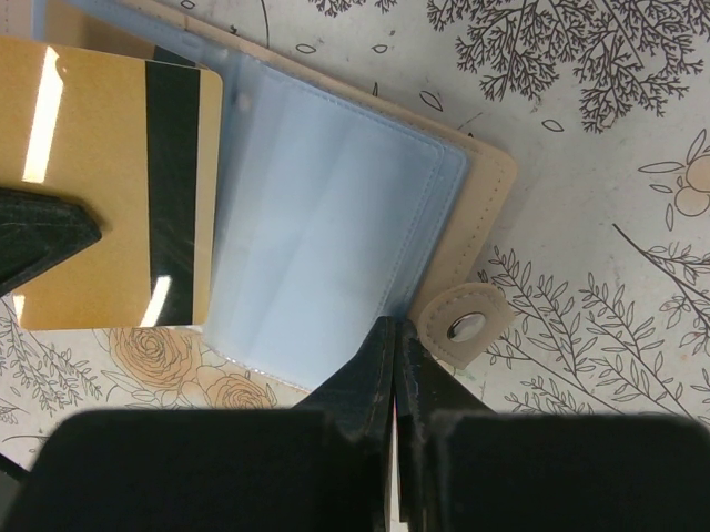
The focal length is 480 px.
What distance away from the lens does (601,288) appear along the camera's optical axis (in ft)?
0.433

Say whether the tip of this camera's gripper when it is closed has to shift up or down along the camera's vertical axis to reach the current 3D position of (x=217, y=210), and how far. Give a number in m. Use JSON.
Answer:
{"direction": "up", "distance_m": 0.037}

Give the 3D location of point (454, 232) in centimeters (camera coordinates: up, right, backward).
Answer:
(1.0, 2.9, -13.6)

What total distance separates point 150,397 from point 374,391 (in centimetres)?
14.8

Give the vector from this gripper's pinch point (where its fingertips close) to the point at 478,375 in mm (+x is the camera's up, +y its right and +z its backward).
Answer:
(-16, 28, -5)

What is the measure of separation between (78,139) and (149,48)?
3.4 centimetres

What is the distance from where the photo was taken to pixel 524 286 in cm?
13.9

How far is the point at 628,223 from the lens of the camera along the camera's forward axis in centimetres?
12.4

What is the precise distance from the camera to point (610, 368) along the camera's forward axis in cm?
13.9

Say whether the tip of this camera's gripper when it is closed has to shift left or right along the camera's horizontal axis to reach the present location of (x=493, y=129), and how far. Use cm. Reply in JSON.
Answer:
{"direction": "right", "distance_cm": 2.4}

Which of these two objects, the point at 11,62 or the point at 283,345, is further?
the point at 283,345

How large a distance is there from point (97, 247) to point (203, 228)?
2.9 cm

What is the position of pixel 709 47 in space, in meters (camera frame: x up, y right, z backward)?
(0.052, 0.084, -0.106)

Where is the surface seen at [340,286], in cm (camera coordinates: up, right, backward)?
(-0.6, -0.4, -15.0)

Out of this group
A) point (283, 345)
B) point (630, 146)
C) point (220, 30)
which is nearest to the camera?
point (630, 146)

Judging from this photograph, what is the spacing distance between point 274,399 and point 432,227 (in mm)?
93

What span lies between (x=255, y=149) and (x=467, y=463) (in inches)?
5.02

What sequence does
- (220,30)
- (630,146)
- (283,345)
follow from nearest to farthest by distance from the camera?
(630,146) < (220,30) < (283,345)

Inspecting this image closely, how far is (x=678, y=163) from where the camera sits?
0.116 m

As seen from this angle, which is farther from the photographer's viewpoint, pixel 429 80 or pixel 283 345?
pixel 283 345

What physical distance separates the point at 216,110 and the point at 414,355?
0.088 meters

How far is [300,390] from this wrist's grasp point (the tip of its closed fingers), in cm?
4.9

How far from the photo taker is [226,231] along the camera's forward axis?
0.156 meters

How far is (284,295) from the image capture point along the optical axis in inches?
6.19

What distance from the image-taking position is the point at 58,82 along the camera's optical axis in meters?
0.124

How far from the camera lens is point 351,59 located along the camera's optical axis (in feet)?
0.435

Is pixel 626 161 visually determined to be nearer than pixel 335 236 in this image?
Yes
